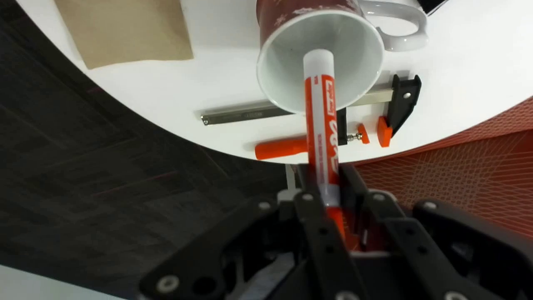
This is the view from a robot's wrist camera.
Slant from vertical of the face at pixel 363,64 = 9 degrees
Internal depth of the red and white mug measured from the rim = 0.088 meters
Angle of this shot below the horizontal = 38 degrees
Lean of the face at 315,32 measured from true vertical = 78 degrees
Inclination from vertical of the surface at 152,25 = 88 degrees
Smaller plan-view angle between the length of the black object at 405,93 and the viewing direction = 6 degrees
